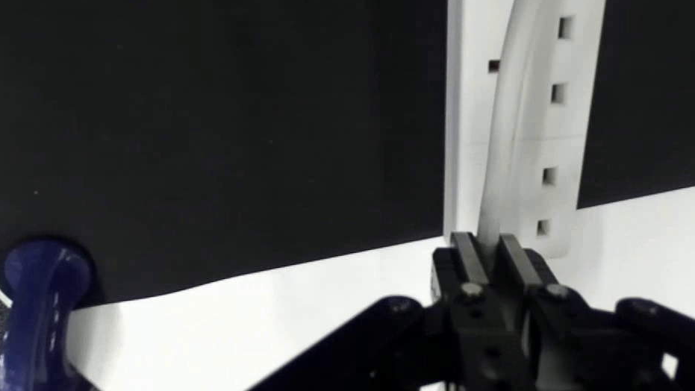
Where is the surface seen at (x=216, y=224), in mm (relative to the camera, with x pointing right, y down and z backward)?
(-53, 12, -215)

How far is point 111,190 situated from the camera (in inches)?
8.09

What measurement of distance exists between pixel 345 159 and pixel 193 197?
0.062m

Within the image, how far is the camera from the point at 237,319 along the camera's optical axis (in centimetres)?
23.6

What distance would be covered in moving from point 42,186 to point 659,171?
259mm

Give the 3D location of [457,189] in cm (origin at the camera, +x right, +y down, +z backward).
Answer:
(4.3, -0.2, -19.3)

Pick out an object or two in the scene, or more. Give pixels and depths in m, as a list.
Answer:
- mat [213,102]: 0.195 m
- strip [578,116]: 0.183 m
- blue clamp [42,339]: 0.211 m

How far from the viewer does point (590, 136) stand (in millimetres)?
214

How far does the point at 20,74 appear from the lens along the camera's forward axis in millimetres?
186

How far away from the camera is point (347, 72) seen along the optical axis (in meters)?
0.194

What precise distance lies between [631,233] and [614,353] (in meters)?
0.171

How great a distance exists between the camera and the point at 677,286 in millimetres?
256

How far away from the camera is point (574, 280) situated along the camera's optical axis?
248 millimetres

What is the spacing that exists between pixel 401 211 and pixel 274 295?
0.069 metres

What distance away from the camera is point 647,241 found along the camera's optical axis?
0.242 meters

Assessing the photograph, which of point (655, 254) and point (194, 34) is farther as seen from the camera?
point (655, 254)

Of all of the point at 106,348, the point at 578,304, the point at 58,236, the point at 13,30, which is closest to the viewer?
the point at 578,304

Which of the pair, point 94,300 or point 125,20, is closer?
point 125,20
